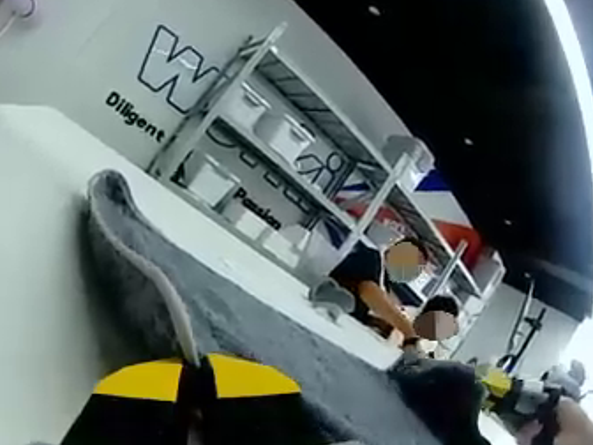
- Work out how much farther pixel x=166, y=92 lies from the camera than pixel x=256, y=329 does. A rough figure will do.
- 2.2 m
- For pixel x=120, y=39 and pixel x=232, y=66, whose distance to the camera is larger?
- pixel x=232, y=66
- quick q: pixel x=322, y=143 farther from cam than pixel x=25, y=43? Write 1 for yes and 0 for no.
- 1
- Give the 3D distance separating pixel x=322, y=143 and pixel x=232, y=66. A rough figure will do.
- 1.1 m
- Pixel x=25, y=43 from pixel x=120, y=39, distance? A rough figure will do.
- 0.7 m
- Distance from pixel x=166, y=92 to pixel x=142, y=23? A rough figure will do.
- 0.6 m
